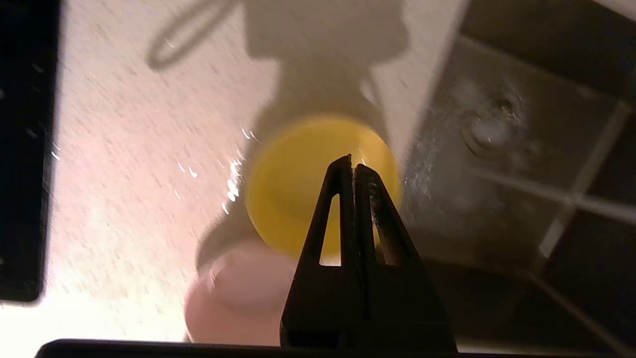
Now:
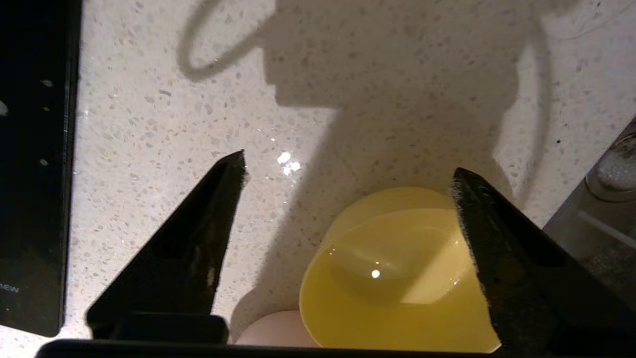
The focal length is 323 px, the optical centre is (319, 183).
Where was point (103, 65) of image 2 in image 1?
[83, 55]
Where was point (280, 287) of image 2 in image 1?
[234, 221]
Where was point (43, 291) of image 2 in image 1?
[30, 255]
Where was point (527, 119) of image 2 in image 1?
[379, 69]
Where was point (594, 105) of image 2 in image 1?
[416, 57]
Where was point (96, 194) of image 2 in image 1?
[77, 160]
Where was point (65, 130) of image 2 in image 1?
[53, 107]
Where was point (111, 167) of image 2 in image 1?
[90, 135]
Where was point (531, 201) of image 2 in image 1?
[397, 126]
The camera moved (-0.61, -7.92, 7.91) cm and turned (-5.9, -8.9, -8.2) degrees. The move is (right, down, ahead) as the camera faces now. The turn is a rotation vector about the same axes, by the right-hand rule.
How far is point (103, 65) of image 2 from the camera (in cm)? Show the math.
Same point in image 1: (83, 55)
Lens distortion: small
Corrected for the turn = (83, 55) rotated by (5.9, 8.9, 8.2) degrees = (164, 0)
Shift in y = 0 - 65 = -65 px
Pixels from centre = 0 - 183 = -183 px
Depth = (focal length * move down - pixels from centre * move ahead) / shift = (323 * (-7.92) - (-183) * 7.91) / (-65) = (-2558.16 - (-1447.53)) / (-65) = -1110.63 / (-65) = 17.1 cm
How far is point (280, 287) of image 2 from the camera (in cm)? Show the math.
Same point in image 1: (234, 221)
Lens distortion: small
Corrected for the turn = (234, 221) rotated by (5.9, 8.9, 8.2) degrees = (284, 178)
Shift in y = 178 - 287 = -109 px
Pixels from centre = 178 - 183 = -5 px
Depth = (focal length * move down - pixels from centre * move ahead) / shift = (323 * (-7.92) - (-5) * 7.91) / (-109) = (-2558.16 - (-39.55)) / (-109) = -2518.61 / (-109) = 23.1 cm
